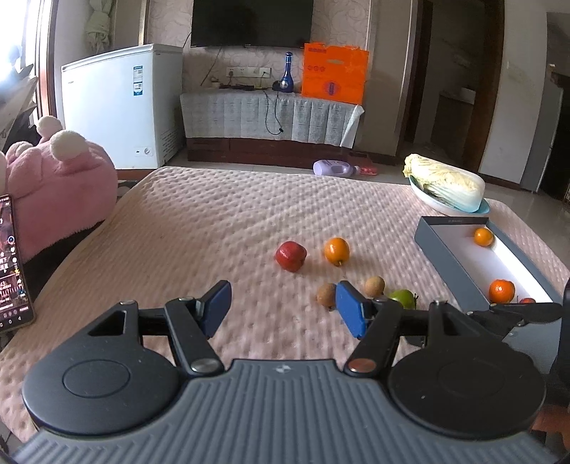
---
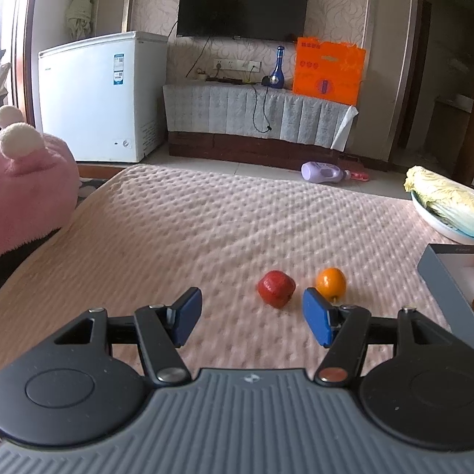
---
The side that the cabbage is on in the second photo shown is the right.
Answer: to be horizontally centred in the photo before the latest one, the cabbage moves left.
